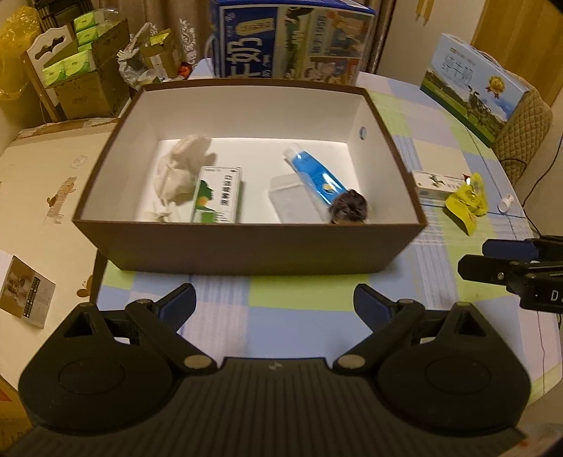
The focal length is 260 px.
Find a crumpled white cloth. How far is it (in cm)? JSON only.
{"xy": [179, 169], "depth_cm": 32.2}
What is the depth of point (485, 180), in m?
0.438
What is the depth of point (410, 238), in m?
0.238
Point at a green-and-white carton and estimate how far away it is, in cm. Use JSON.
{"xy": [218, 193], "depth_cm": 32.7}
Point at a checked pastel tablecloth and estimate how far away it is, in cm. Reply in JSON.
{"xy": [303, 299], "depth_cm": 29.4}
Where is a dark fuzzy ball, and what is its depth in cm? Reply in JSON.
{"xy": [348, 211], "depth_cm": 32.4}
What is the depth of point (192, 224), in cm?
20.2
